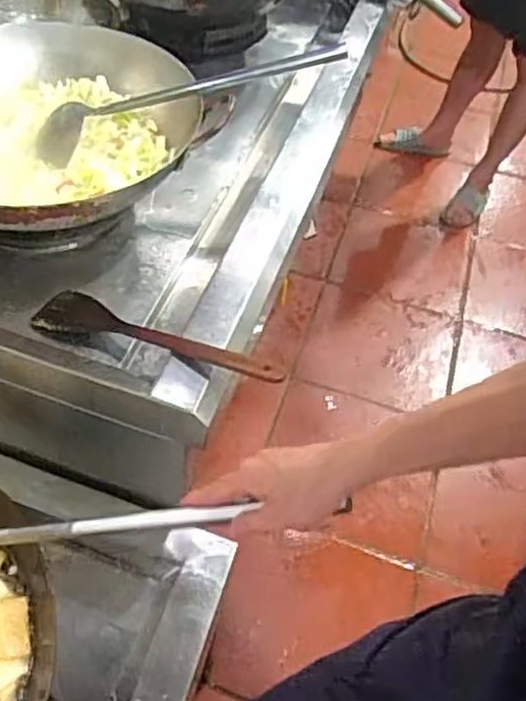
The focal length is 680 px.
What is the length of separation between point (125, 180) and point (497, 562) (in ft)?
3.921

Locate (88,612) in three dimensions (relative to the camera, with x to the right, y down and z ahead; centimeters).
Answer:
(-23.5, 35.0, 89.1)

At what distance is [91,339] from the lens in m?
0.901

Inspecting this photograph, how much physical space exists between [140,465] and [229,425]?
2.656ft

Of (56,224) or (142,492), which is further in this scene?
(142,492)

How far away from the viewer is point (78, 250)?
1.024 m

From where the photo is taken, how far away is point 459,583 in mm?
1608

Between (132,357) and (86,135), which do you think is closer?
(132,357)

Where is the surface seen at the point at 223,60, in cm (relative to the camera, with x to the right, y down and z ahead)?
(-9.5, -66.8, 155.7)

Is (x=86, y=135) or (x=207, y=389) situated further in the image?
(x=86, y=135)

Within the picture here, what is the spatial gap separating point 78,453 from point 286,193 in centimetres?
53.0

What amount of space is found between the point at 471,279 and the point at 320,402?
72.3 cm

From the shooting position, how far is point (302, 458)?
1.842ft

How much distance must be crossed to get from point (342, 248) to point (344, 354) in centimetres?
44.0

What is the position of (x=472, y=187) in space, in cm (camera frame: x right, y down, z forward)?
(70.2, -56.4, 248.0)

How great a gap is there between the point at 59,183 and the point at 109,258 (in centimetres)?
13.5

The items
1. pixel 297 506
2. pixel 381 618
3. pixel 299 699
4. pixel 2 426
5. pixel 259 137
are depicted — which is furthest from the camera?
pixel 381 618

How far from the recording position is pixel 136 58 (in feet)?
3.782

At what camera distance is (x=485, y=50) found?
252.5 cm

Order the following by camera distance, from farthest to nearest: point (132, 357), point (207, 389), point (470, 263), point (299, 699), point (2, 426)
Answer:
point (470, 263) → point (2, 426) → point (132, 357) → point (207, 389) → point (299, 699)

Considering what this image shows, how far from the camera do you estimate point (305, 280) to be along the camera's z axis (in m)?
2.175

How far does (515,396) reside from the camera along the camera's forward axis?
0.509m

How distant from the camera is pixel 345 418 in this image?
1.868 meters
